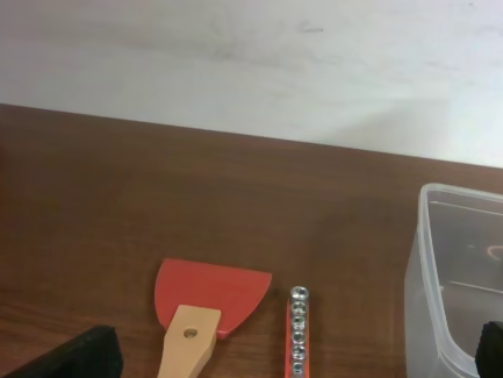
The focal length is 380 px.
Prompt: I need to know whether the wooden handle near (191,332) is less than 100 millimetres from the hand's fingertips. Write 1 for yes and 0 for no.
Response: 0

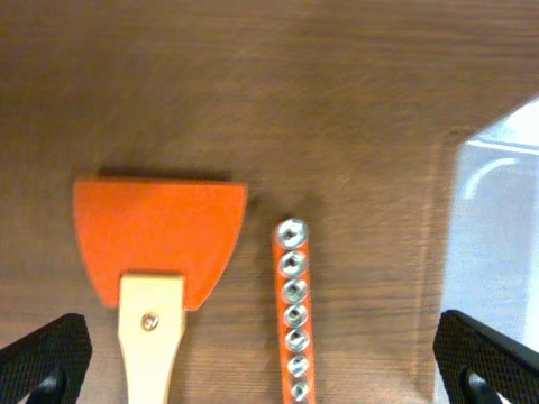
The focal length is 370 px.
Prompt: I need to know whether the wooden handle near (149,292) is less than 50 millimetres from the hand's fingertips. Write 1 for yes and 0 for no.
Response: 0

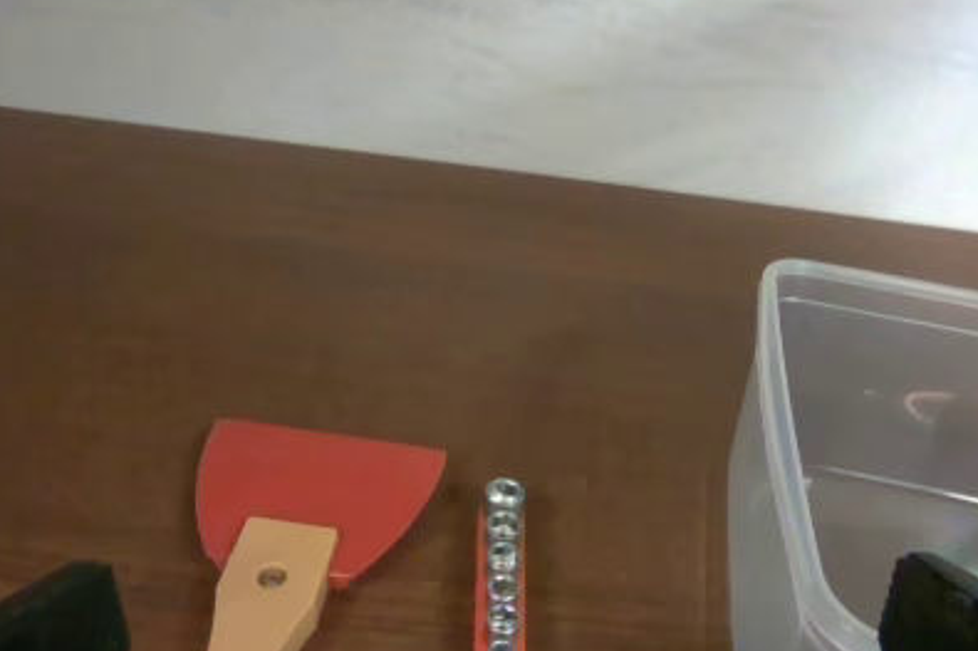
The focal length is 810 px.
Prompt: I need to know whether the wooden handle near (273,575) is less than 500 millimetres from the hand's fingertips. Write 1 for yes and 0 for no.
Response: 1

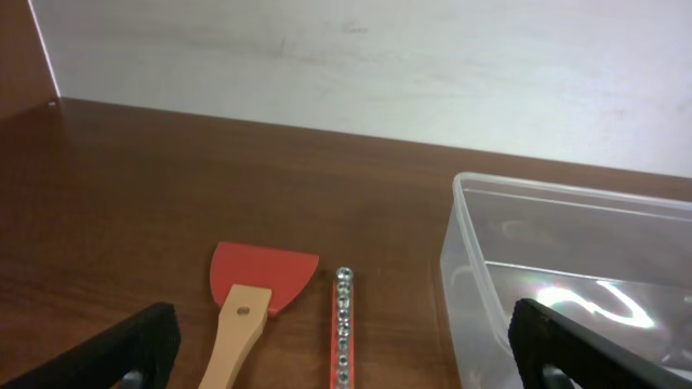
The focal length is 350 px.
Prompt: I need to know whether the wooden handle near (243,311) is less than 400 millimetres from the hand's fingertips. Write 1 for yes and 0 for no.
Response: 1

